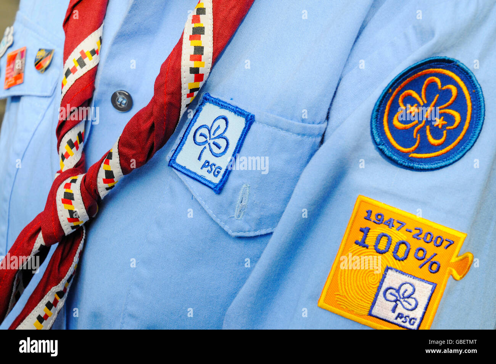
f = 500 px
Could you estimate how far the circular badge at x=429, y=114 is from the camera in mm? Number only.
231
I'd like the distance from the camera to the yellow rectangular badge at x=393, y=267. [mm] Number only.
231
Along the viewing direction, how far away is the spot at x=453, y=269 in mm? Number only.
227
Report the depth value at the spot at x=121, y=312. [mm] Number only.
257
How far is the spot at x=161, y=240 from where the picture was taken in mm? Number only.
251
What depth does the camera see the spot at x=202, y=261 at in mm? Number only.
250
